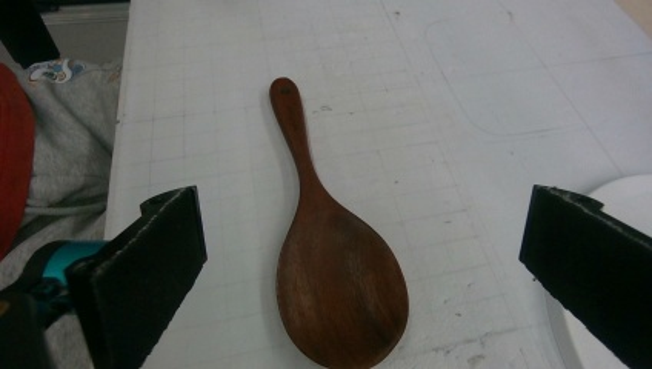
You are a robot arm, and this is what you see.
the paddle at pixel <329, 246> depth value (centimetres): 20
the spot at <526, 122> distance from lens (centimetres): 27
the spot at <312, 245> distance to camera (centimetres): 20
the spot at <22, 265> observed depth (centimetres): 27
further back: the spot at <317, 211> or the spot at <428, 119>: spot at <428, 119>
